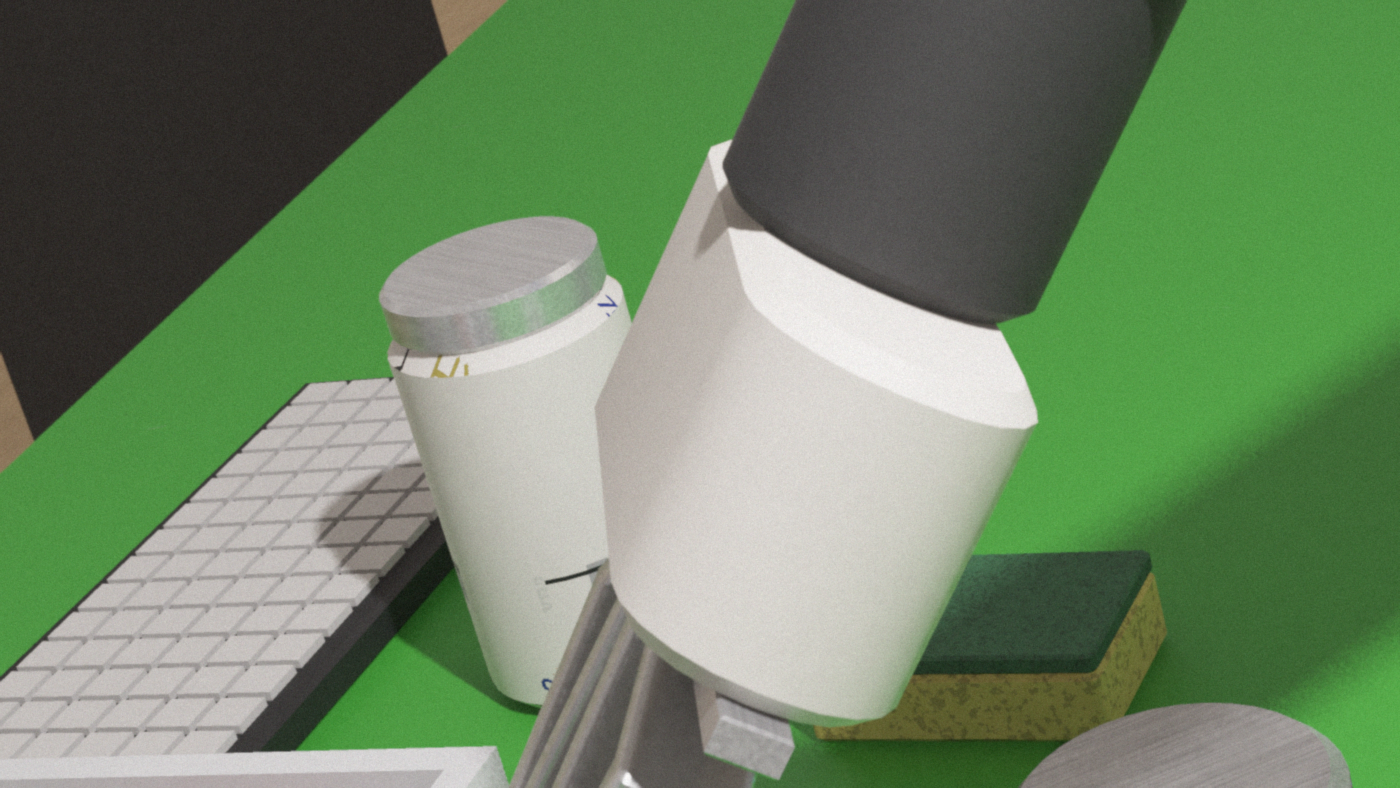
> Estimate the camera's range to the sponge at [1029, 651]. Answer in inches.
Close to 33.2 in.
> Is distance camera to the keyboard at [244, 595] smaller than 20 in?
No.
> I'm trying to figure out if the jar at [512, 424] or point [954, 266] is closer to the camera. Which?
Looks like point [954, 266].
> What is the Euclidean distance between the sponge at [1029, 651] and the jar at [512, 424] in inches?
About 6.4 in apart.
